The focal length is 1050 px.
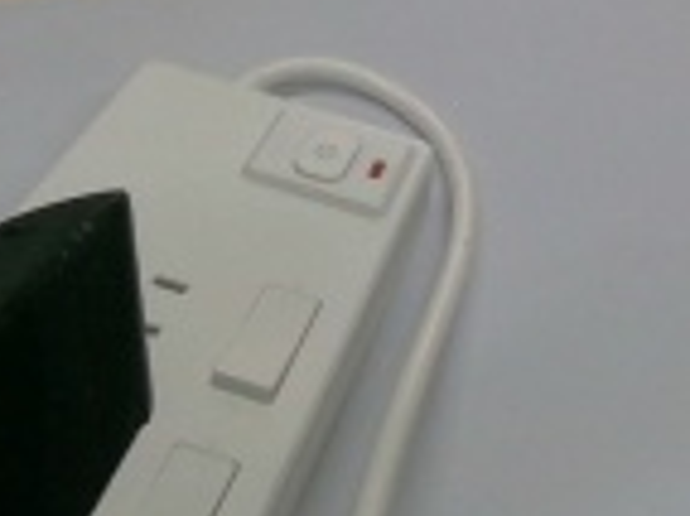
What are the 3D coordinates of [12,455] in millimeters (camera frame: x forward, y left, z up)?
(81, 24, -14)

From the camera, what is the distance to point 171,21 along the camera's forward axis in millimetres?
347

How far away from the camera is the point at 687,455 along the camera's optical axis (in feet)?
0.826

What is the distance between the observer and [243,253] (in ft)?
0.828

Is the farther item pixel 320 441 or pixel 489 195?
pixel 489 195

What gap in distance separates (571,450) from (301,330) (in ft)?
0.236

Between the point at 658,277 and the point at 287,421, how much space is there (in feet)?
0.399

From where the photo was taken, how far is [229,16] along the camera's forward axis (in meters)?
0.350

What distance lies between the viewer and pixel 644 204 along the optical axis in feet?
1.003

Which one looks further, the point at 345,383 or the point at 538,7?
the point at 538,7

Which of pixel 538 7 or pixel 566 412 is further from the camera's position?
pixel 538 7

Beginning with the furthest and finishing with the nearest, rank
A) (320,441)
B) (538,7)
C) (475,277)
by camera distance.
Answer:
(538,7), (475,277), (320,441)

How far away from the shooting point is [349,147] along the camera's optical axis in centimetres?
27.4

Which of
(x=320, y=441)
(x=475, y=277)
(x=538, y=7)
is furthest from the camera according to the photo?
(x=538, y=7)

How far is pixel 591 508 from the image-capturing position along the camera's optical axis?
0.242 m

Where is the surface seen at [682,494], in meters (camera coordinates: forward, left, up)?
(0.245, -0.080, -0.056)

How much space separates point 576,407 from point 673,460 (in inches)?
1.04

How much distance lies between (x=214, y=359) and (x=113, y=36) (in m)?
0.148

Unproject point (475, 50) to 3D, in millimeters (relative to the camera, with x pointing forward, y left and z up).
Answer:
(348, -44, 70)

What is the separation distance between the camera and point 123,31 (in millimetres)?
342

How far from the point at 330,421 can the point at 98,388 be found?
15.5 centimetres

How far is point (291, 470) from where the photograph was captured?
0.727 ft

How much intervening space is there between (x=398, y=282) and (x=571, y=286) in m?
0.049
